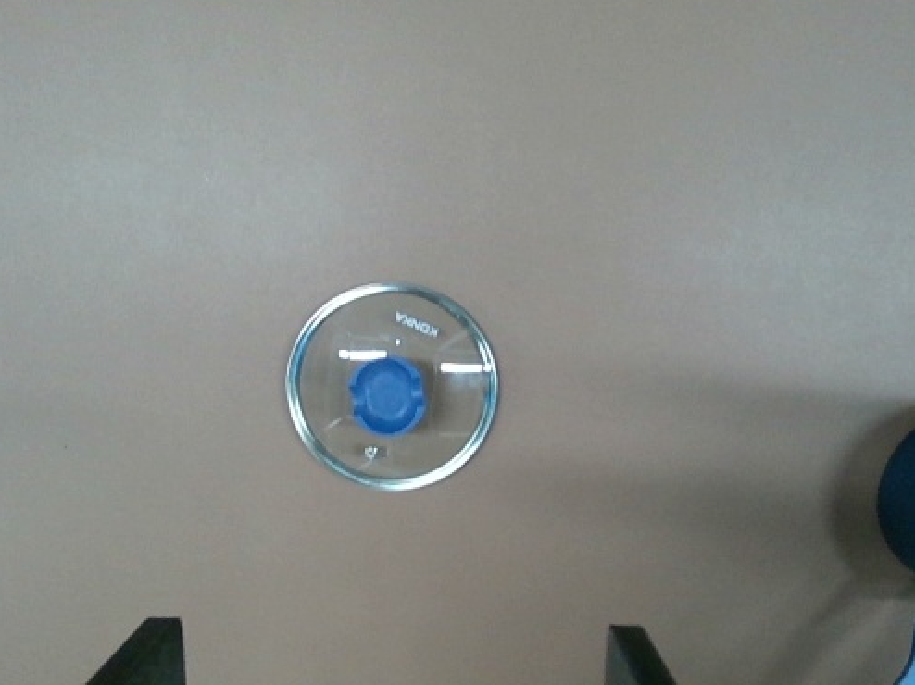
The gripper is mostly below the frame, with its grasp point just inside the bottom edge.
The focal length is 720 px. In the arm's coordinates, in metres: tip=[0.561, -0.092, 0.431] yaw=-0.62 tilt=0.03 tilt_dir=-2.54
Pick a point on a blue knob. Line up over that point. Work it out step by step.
Blue knob: pixel (388, 386)
Where the gripper would land: (435, 407)
Gap right in the picture ≈ -0.035 m
Gap up in the picture ≈ 0.024 m
Picture right, in the arm's axes = (cos(yaw), sin(yaw)) = (cos(-0.62), sin(-0.62)) = (0.814, -0.581)
Picture up, in the arm's axes = (-sin(yaw), cos(yaw)) = (0.581, 0.814)
Move = gap right · picture right + gap up · picture up = -0.035 · (0.814, -0.581) + 0.024 · (0.581, 0.814) = (-0.015, 0.040) m
New position = tip + move = (0.561, -0.092) + (-0.015, 0.040) = (0.546, -0.052) m
Length of the move = √((-0.015)² + 0.040²) = 0.043 m
Already lined up (within 0.02 m)? 0.043 ≥ 0.02, so no
